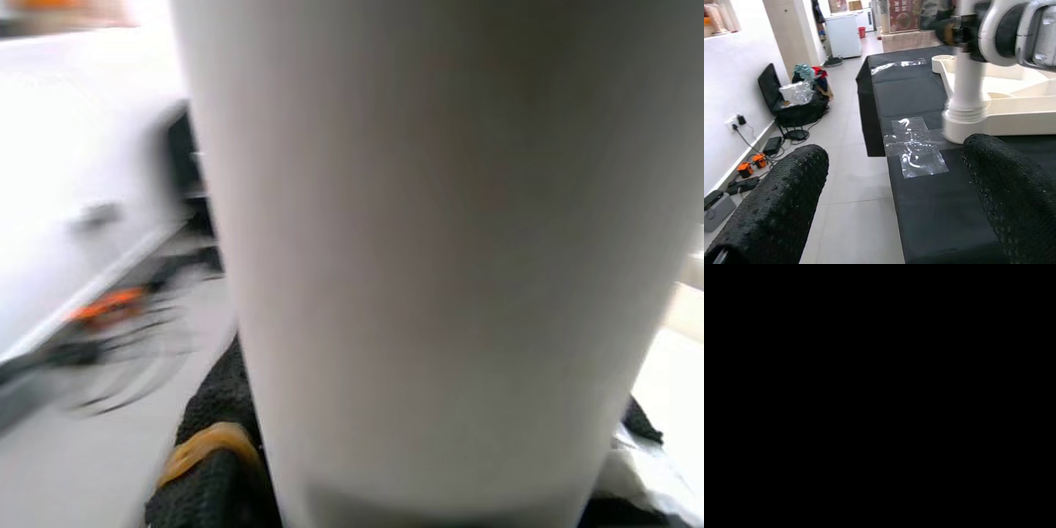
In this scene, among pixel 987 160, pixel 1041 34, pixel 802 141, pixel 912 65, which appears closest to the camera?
pixel 987 160

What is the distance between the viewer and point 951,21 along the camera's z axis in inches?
9.18

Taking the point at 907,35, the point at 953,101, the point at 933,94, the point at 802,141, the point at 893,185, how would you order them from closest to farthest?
the point at 893,185 < the point at 953,101 < the point at 933,94 < the point at 907,35 < the point at 802,141

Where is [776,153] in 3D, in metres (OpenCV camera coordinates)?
(-0.771, 0.159, 1.601)

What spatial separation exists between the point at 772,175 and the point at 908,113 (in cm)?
35.5

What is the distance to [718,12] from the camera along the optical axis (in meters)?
1.45

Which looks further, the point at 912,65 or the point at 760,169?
the point at 760,169

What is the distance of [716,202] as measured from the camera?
1088mm

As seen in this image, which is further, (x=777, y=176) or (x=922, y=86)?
(x=922, y=86)

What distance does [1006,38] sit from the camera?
0.611ft

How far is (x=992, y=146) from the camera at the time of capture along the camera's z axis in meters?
0.08

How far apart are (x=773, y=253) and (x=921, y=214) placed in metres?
0.18

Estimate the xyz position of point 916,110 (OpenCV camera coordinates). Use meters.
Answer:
(0.060, -0.039, 0.418)

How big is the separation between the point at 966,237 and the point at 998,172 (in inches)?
5.64

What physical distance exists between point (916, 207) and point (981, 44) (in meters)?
0.17

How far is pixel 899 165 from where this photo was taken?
0.29m

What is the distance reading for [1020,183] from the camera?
0.216 feet

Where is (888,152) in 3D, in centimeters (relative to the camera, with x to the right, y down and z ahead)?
(0.6, 3.0, 31.7)

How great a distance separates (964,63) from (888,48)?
121.3cm

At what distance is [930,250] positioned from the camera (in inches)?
7.26

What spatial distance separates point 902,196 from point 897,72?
1.502 ft

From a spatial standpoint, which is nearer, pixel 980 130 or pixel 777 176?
pixel 777 176

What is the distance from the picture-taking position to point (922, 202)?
230 mm
